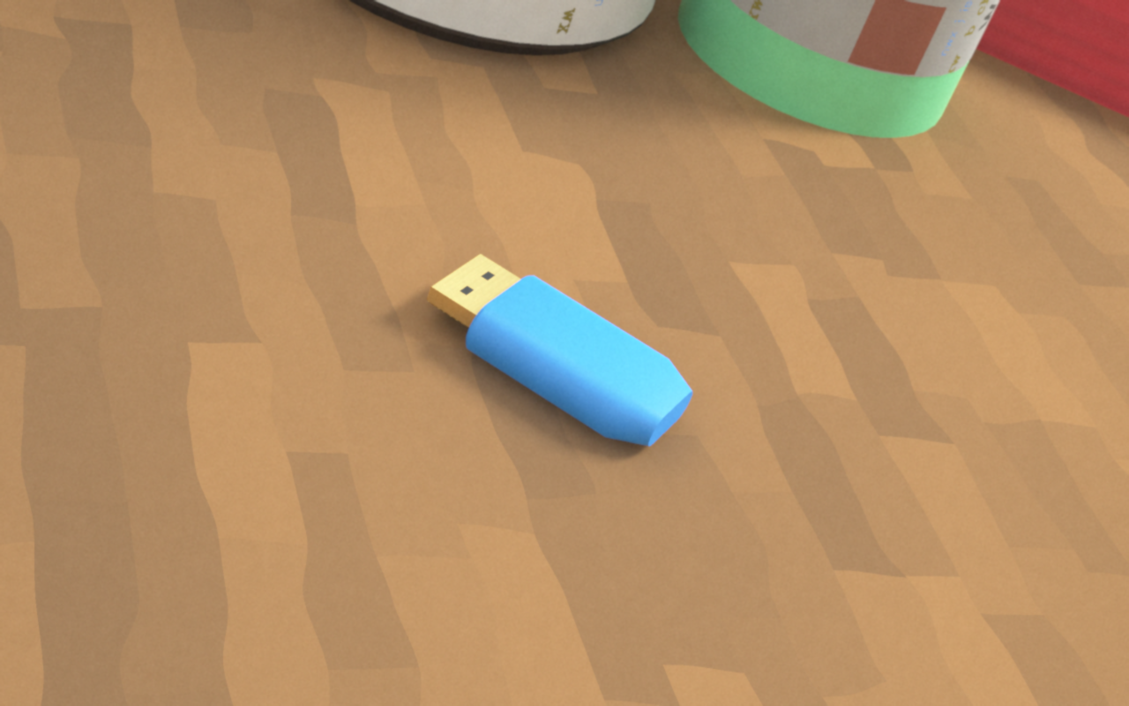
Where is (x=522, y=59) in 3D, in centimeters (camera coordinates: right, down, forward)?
(-0.8, -5.8, 34.9)

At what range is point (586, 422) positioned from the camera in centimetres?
26.2

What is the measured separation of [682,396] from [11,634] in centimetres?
10.5

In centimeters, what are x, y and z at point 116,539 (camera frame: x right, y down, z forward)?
(-5.5, 2.3, 21.9)

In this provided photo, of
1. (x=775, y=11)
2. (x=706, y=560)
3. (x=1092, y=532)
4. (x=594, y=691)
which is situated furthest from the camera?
(x=775, y=11)

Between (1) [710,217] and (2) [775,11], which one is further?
(2) [775,11]

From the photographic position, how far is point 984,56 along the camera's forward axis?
42.1 centimetres

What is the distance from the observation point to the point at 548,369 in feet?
0.858

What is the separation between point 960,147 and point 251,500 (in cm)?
20.3

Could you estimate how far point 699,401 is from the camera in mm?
278

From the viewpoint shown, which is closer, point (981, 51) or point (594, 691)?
point (594, 691)

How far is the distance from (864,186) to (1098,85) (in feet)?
0.322

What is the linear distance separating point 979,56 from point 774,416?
17.2 cm

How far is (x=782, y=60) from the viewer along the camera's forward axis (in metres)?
0.360

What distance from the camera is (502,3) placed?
13.25 inches

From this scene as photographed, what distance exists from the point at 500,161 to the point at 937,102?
108 millimetres

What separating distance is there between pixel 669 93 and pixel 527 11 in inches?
1.41

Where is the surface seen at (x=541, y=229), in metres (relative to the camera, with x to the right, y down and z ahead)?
(-0.004, -0.021, 0.303)

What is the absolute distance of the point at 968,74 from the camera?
1.343 feet

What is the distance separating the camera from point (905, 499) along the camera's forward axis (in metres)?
0.275

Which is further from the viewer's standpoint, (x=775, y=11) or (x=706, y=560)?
(x=775, y=11)

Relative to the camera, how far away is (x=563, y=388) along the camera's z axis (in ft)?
0.857

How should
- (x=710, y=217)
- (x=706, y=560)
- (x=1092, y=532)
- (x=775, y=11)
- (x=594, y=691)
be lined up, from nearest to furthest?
(x=594, y=691) → (x=706, y=560) → (x=1092, y=532) → (x=710, y=217) → (x=775, y=11)
